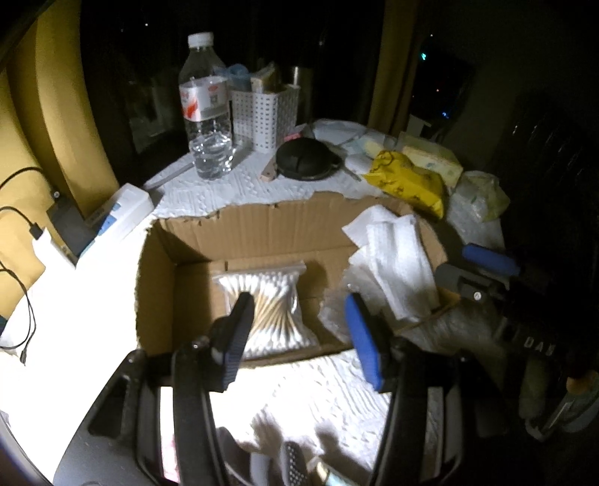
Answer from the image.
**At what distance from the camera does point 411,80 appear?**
About 61.7 cm from the camera.

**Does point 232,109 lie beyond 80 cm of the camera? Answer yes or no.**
no

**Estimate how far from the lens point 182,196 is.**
Its depth is about 30.0 cm.

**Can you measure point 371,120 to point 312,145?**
Close to 49.7 cm.

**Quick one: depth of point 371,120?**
About 67.8 cm from the camera.

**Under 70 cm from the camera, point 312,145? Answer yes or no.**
yes

